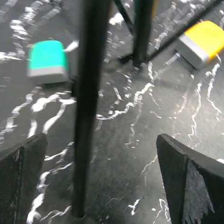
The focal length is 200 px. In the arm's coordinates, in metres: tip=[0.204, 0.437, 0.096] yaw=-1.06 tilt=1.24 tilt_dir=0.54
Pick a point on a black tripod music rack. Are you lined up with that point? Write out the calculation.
Black tripod music rack: at (88, 93)
Where the gripper would land, going straight down: (100, 138)
Gap right in the picture ≈ 0.003 m
Gap up in the picture ≈ 0.006 m
Picture right, in the arm's axes = (cos(yaw), sin(yaw)) = (cos(-1.06), sin(-1.06)) = (0.489, -0.872)
Picture up, in the arm's axes = (-sin(yaw), cos(yaw)) = (0.872, 0.489)
Move = gap right * picture right + gap up * picture up = 0.003 * (0.489, -0.872) + 0.006 * (0.872, 0.489) = (0.007, 0.000) m
Target = tip + move = (0.204, 0.437) + (0.007, 0.000) = (0.211, 0.437) m
Distance to move = sqrt(0.007^2 + 0.000^2) = 0.007 m
Lined up (within 0.02 m)? 0.007 < 0.02, so yes
